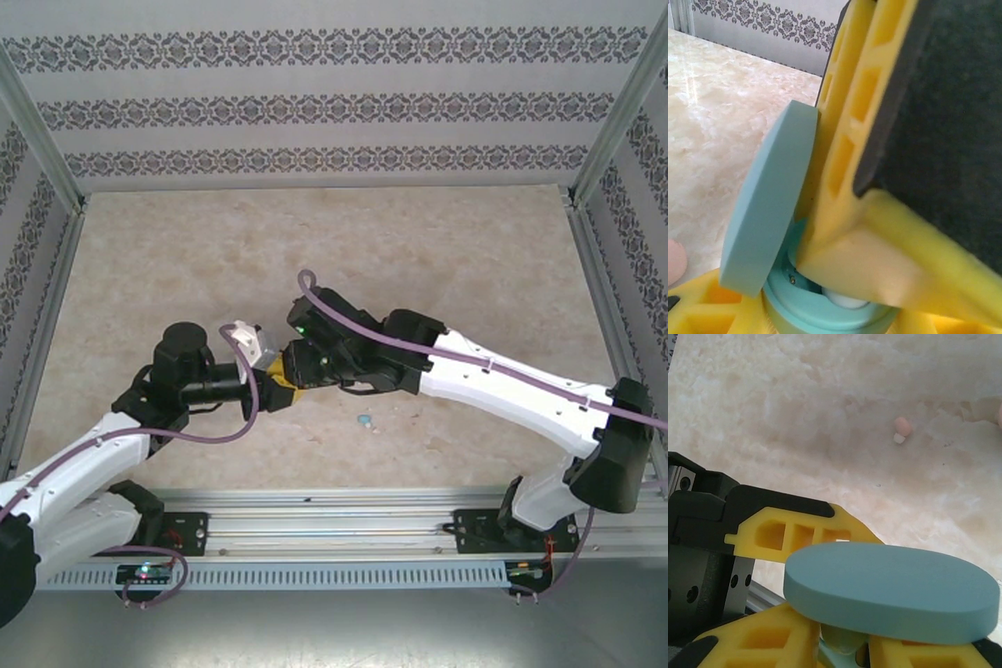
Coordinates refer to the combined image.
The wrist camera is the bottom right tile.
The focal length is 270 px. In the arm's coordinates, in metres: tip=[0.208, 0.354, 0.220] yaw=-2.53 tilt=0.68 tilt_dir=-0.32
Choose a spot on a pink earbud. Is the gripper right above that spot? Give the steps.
Pink earbud: at (901, 428)
Spot straight below the gripper: (843, 607)
Offset right in the image ≈ -0.024 m (measured parallel to the ground, though from here the point appears right of the landing spot)
Offset up in the image ≈ 0.131 m
Image right, in the arm's axes = (cos(yaw), sin(yaw)) = (cos(-2.53), sin(-2.53)) = (-0.819, -0.574)
Image up, in the arm's axes = (-sin(yaw), cos(yaw)) = (0.574, -0.819)
Move = offset right × image right + offset up × image up = -0.024 × (-0.819, -0.574) + 0.131 × (0.574, -0.819) = (0.095, -0.094) m
Goal = tip + move = (0.208, 0.354) + (0.095, -0.094) = (0.303, 0.260) m
Length of the move = √(0.095² + (-0.094)²) = 0.134 m
Lined up (within 0.02 m)? 0.134 ≥ 0.02, so no
